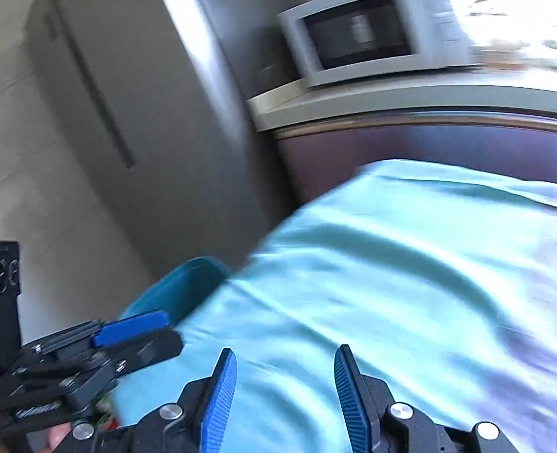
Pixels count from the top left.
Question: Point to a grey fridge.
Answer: x=136, y=92

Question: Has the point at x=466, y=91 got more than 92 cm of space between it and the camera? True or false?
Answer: False.

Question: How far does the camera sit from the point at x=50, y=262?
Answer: Approximately 106.1 cm.

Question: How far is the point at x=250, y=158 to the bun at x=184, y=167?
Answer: Bun not visible.

